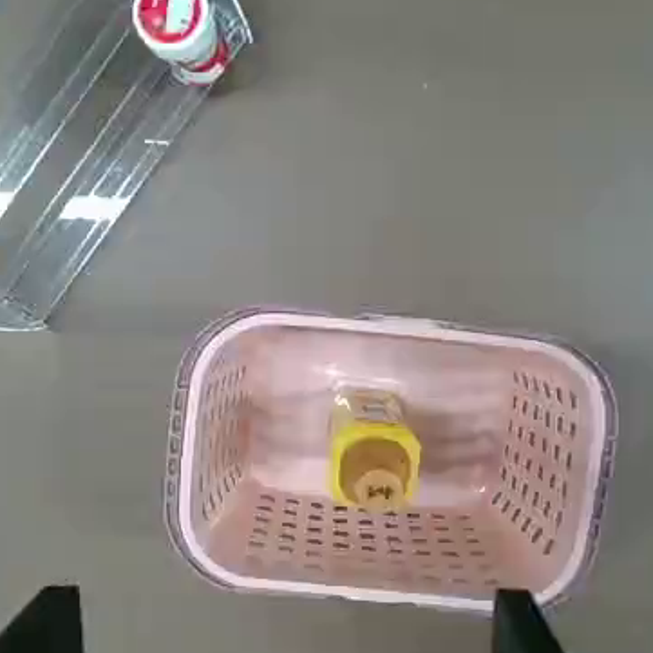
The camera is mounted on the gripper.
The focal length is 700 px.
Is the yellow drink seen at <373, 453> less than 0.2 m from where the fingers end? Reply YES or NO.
NO
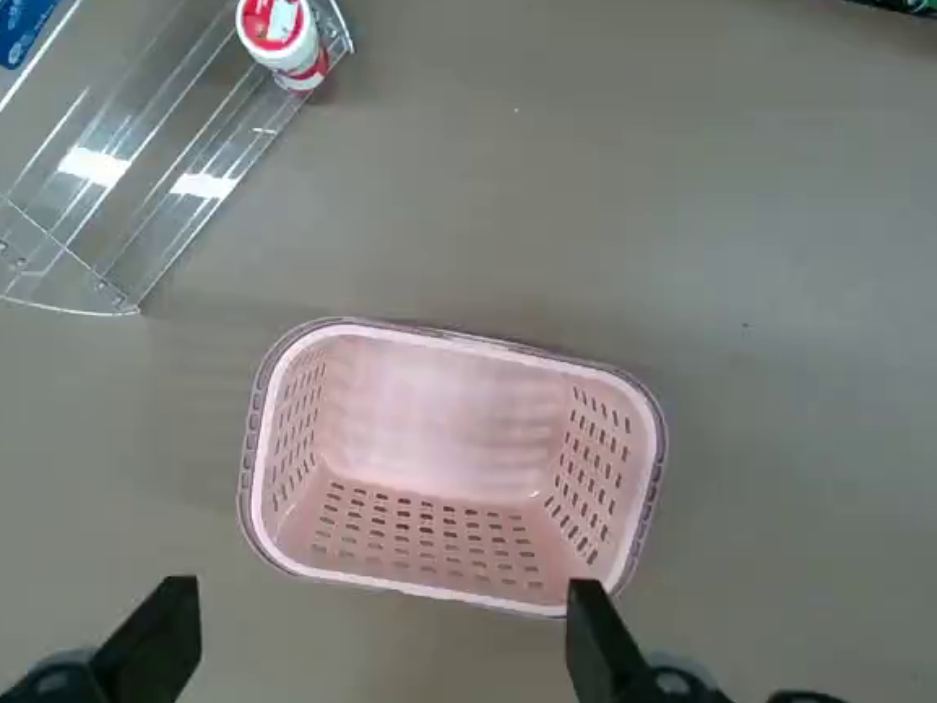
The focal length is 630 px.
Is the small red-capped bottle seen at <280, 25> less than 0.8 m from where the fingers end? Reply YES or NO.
YES
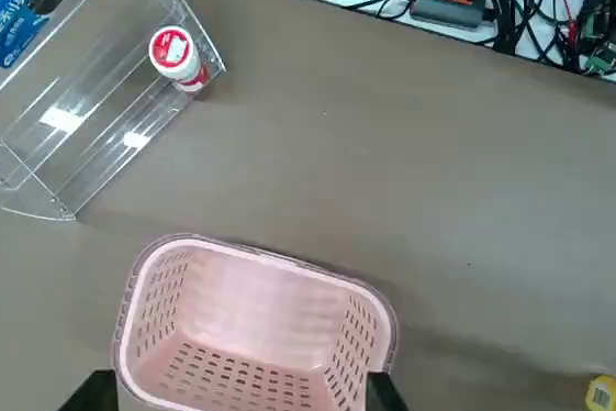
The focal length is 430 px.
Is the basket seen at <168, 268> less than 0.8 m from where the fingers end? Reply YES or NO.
YES
